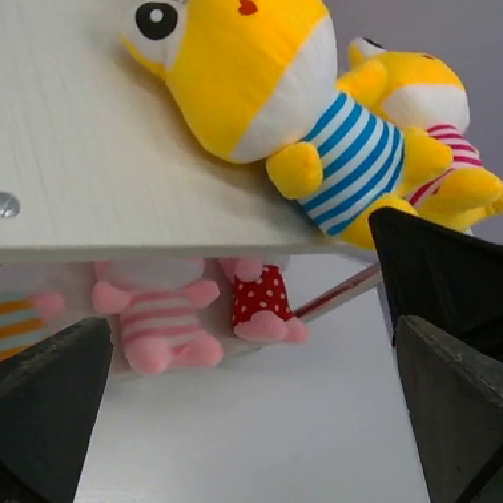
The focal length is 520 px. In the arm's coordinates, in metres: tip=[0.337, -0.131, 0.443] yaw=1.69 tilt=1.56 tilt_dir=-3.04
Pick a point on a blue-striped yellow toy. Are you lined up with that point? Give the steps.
Blue-striped yellow toy: at (284, 88)
Where the gripper would land if lowered straight down: (108, 418)
Error right in the picture ~ 0.031 m
Error up in the picture ~ 0.169 m
Picture right, in the arm's axes = (cos(yaw), sin(yaw)) = (cos(1.69), sin(1.69)) = (-0.119, 0.993)
Picture up, in the arm's axes = (-sin(yaw), cos(yaw)) = (-0.993, -0.119)
Move = error right * picture right + error up * picture up = 0.031 * (-0.119, 0.993) + 0.169 * (-0.993, -0.119) = (-0.172, 0.011) m
Goal = tip + move = (0.337, -0.131) + (-0.172, 0.011) = (0.165, -0.120) m
Distance to move = sqrt((-0.172)**2 + 0.011**2) = 0.172 m
Lined up (within 0.02 m)? 0.172 >= 0.02, so no
